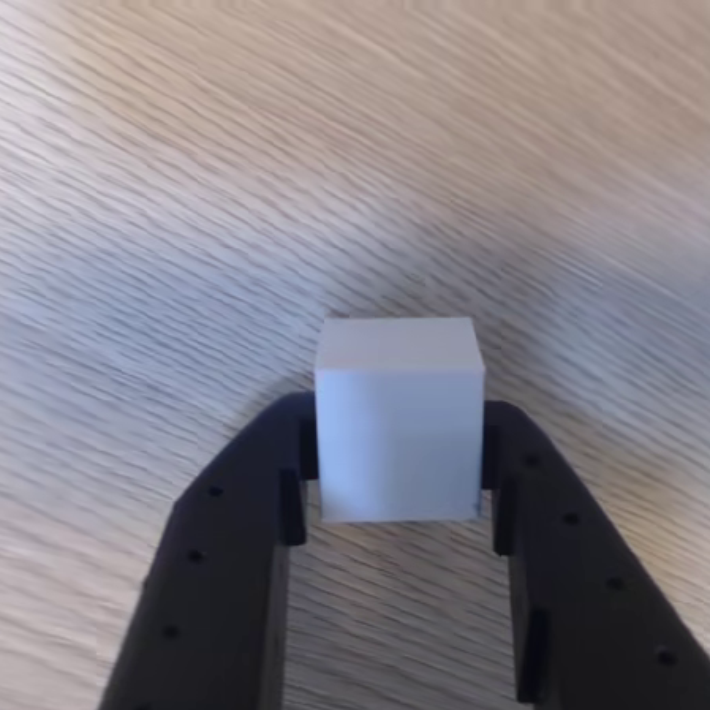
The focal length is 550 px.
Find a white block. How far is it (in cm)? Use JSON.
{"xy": [400, 418], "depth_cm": 10.4}
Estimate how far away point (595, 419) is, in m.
0.140
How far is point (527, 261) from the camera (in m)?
0.131
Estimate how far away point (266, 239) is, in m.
0.122
